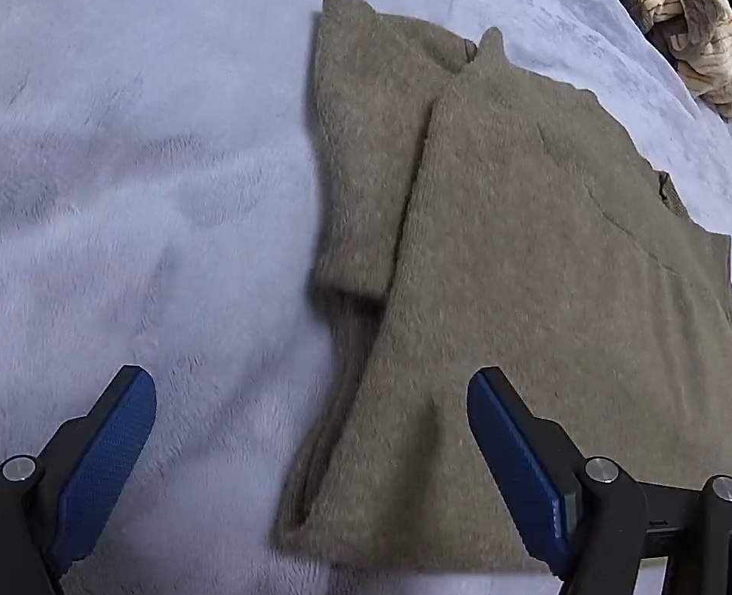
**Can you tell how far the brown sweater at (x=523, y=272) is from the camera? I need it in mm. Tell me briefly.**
In camera coordinates, the brown sweater at (x=523, y=272) has a depth of 189mm.

